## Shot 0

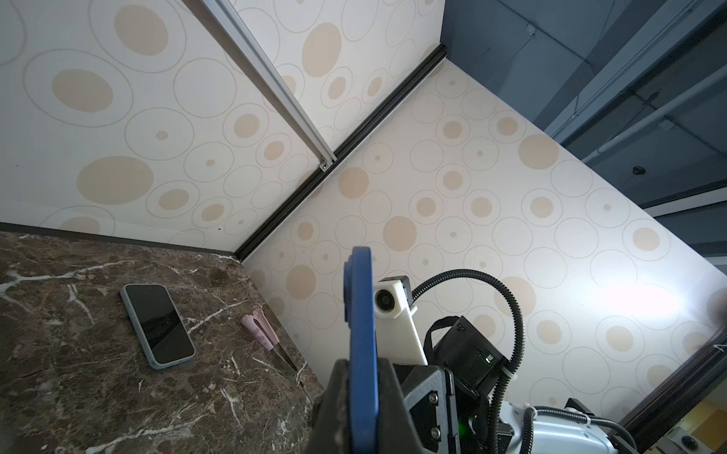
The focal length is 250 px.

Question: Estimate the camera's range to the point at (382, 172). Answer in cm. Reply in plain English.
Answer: The camera depth at the point at (382, 172) is 81.7 cm.

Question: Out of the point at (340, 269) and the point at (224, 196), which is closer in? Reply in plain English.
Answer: The point at (340, 269) and the point at (224, 196) differ in depth, and the closer of them is the point at (224, 196).

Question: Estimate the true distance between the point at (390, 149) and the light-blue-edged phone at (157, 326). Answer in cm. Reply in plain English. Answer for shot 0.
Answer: Straight-line distance, the point at (390, 149) to the light-blue-edged phone at (157, 326): 70.8 cm.

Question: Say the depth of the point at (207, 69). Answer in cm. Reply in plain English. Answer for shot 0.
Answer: The camera sees the point at (207, 69) at a depth of 42.7 cm.

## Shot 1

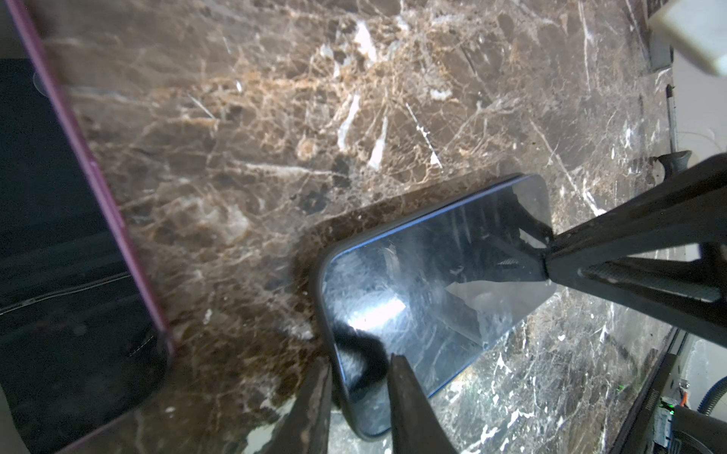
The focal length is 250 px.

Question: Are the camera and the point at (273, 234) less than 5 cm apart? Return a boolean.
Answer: false

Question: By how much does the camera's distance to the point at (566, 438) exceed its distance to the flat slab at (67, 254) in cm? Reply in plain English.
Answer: The difference in camera distance, the point at (566, 438) minus the flat slab at (67, 254), is 13.9 cm.

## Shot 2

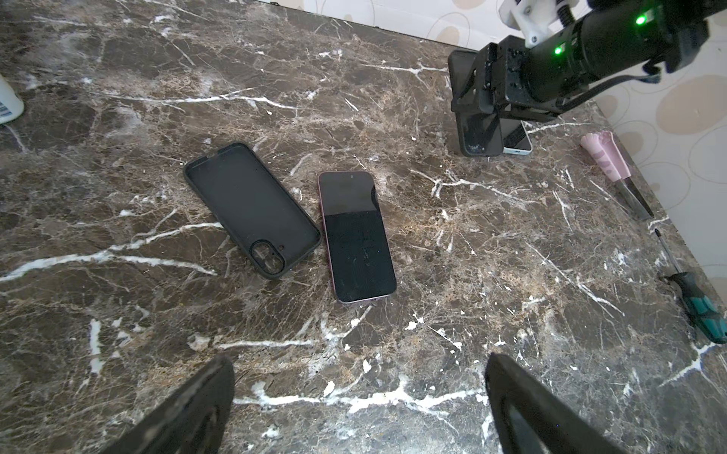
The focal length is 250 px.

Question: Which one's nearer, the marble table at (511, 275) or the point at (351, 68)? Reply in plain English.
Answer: In the depth comparison of the marble table at (511, 275) and the point at (351, 68), the closer one is the marble table at (511, 275).

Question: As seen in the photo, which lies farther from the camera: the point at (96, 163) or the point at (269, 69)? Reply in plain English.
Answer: Comparing the point at (269, 69) and the point at (96, 163), the more distant object is the point at (269, 69).

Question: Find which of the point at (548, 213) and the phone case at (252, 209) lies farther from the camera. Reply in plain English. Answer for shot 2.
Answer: Comparing how far the point at (548, 213) and the phone case at (252, 209) are from the camera, the farther is the point at (548, 213).

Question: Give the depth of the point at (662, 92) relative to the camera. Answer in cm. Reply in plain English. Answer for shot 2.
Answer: The camera is separated from the point at (662, 92) by 55.4 cm.

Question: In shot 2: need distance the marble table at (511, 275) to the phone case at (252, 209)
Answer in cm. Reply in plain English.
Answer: Straight-line distance, the marble table at (511, 275) to the phone case at (252, 209): 33.3 cm.

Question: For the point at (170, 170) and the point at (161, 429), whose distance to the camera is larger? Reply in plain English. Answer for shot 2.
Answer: Out of the point at (170, 170) and the point at (161, 429), the one further from the camera is the point at (170, 170).

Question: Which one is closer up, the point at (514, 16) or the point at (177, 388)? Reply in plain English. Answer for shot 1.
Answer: Looking at the point at (514, 16) and the point at (177, 388), the camera sits closer to the point at (177, 388).

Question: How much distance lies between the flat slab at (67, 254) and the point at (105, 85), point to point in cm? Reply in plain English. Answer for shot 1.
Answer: The vector from the flat slab at (67, 254) to the point at (105, 85) has a length of 4.3 cm.

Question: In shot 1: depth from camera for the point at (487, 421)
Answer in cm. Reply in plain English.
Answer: The point at (487, 421) lies at roughly 14.9 cm from the camera.

